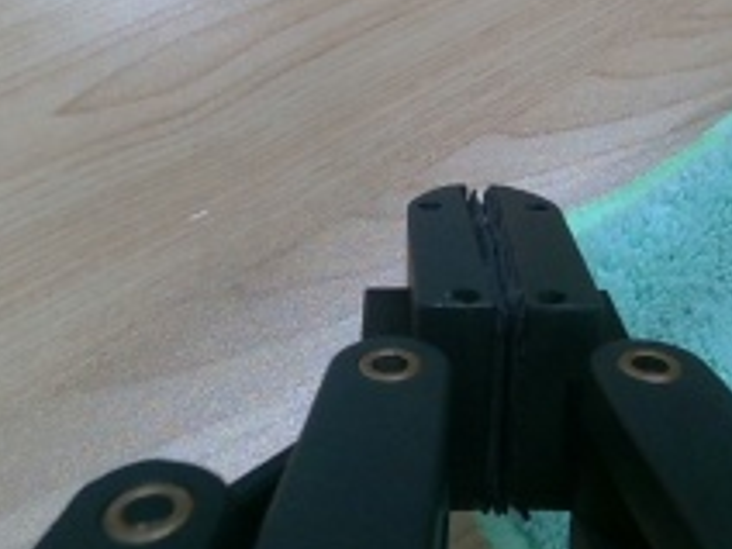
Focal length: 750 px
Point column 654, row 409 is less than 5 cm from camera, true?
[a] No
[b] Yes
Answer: a
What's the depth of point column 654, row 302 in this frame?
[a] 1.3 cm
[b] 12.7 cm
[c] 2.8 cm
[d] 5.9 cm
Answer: b
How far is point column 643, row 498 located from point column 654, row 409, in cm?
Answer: 1.0 cm
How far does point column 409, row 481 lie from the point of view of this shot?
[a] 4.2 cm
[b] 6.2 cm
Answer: b
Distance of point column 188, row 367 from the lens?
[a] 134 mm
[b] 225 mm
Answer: a
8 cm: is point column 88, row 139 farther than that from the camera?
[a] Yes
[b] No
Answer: a
